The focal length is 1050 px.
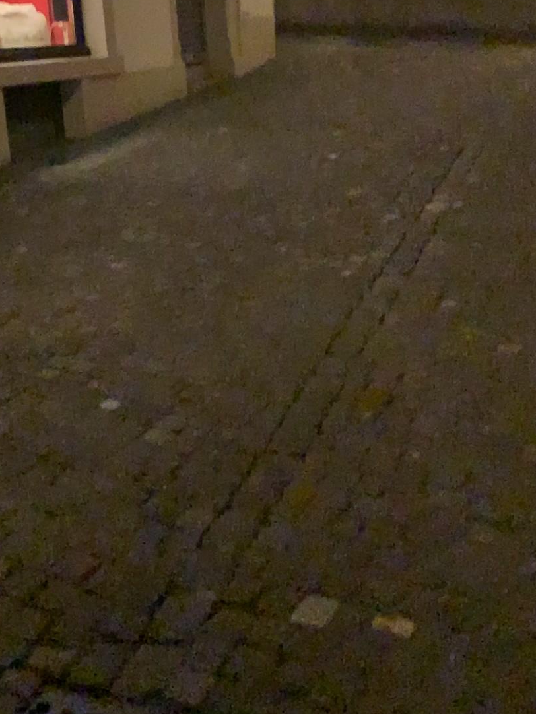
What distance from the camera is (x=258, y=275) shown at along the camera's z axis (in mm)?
4656

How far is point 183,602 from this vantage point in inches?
97.3

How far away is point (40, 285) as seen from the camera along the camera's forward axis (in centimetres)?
460

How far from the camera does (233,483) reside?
2985mm

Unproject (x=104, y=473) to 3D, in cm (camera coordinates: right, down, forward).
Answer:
(-48, 34, 307)

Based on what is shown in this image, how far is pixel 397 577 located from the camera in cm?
246

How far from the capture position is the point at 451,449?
301 cm

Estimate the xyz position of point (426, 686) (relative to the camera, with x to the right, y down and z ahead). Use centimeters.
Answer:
(30, 63, 211)

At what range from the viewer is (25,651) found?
7.64 ft

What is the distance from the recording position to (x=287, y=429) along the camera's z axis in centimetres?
328

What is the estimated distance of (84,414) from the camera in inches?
135

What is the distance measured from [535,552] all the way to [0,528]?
135 cm

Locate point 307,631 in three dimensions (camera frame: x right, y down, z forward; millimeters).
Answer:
(82, 584, 2316)
